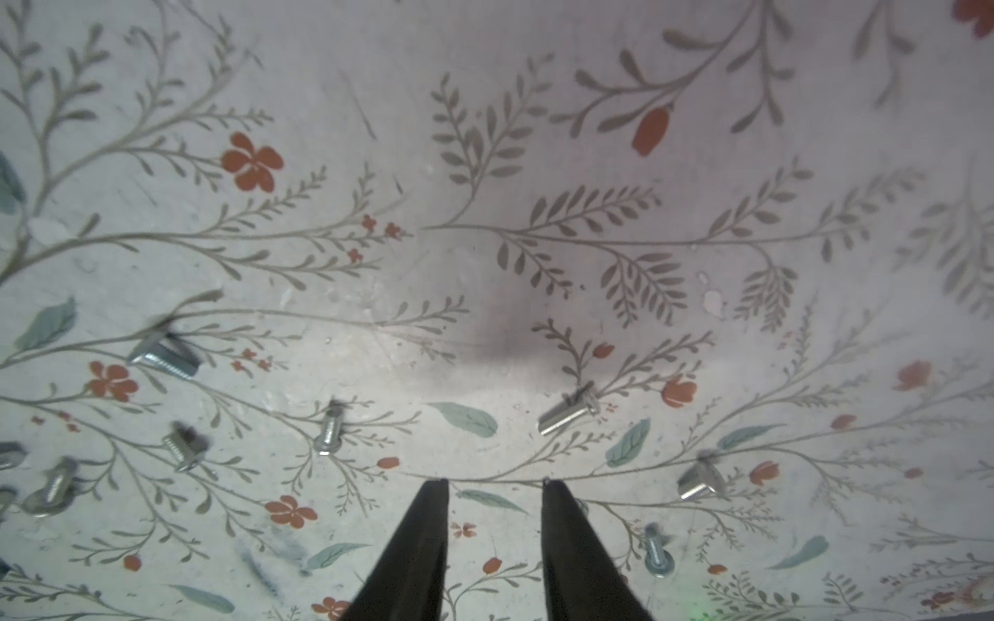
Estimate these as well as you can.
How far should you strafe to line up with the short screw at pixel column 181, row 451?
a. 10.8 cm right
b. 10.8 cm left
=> b
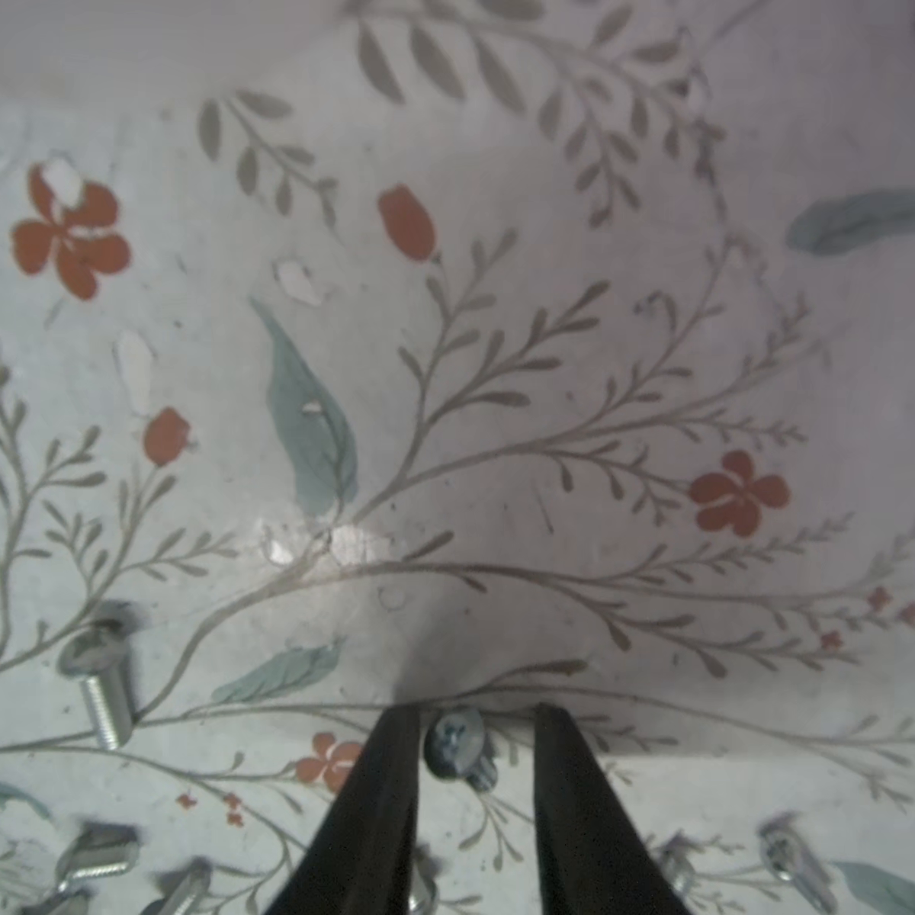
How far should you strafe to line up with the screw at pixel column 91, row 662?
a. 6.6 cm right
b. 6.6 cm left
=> b
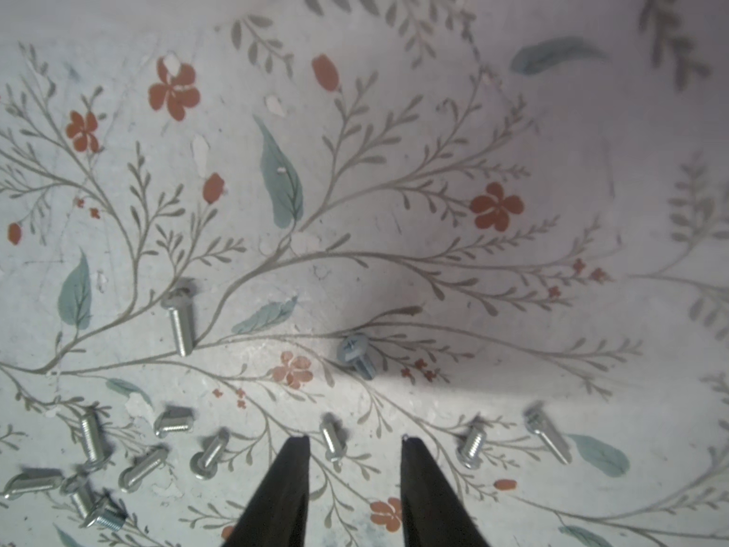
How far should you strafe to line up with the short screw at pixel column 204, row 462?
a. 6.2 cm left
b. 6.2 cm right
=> a
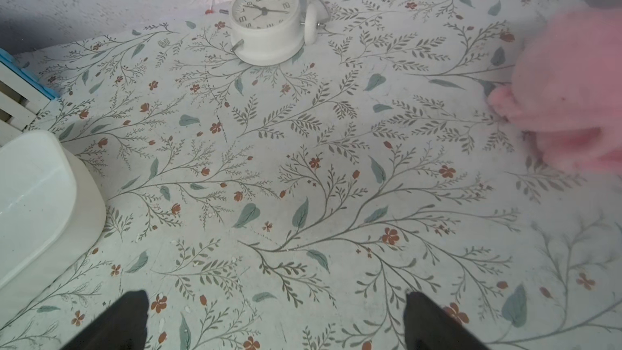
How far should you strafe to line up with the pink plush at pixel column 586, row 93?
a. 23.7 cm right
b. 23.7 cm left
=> a
